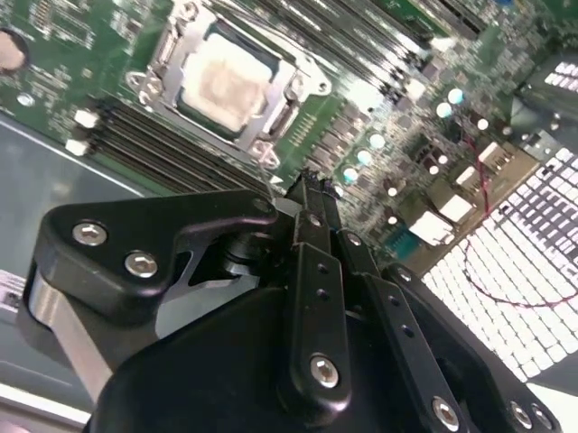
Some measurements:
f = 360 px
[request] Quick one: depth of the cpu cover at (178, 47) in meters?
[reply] 0.191 m
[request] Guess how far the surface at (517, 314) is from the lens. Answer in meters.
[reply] 0.162 m
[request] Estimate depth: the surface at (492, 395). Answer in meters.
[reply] 0.080 m
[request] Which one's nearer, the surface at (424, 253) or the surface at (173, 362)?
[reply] The surface at (173, 362)
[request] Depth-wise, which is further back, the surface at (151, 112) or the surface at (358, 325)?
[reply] The surface at (151, 112)
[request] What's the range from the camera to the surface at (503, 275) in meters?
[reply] 0.178 m
